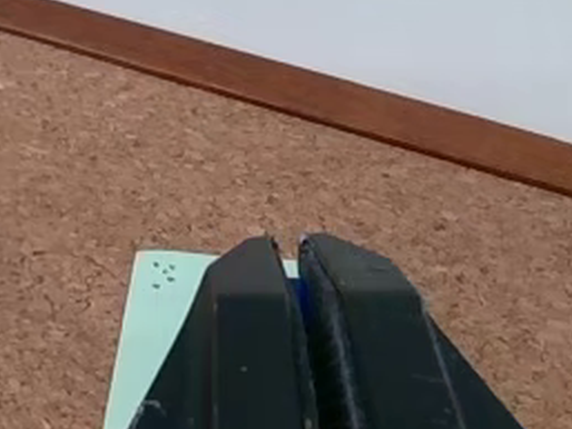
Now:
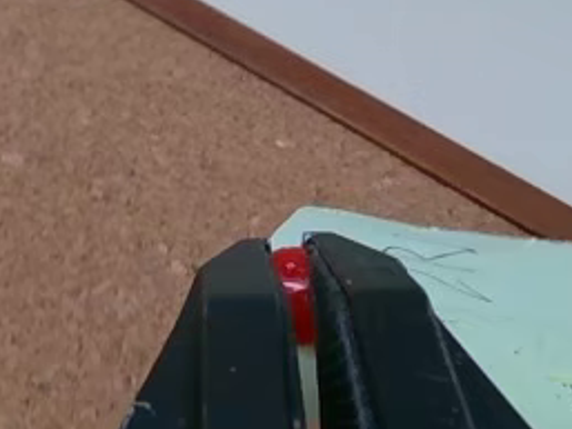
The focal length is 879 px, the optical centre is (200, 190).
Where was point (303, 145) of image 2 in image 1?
[25, 81]
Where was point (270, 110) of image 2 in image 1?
out of view
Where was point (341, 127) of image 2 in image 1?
[67, 53]
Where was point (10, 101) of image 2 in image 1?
out of view
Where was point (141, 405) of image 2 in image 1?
on the gripper
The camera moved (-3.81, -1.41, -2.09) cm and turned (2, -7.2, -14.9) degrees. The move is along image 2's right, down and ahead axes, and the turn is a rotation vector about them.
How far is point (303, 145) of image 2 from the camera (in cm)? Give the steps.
Match in image 1: (25, 81)
Lens distortion: small
Corrected for the turn = (25, 81) rotated by (-2, 7.2, 14.9) degrees = (166, 87)
Disparity in x = 166 − 303 = -137 px
Pixels from centre = 166 − 200 = -34 px
Depth = (focal length × move right − pixels from centre × move ahead) / disparity = (879 × (-3.81) − (-34) × (-2.09)) / (-137) = (-3348.99 − 71.06) / (-137) = -3420.05 / (-137) = 25.0 cm
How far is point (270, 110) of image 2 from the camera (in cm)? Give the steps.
Match in image 1: out of view, so can't triangulate
Depth by eye ≈ 25.8 cm
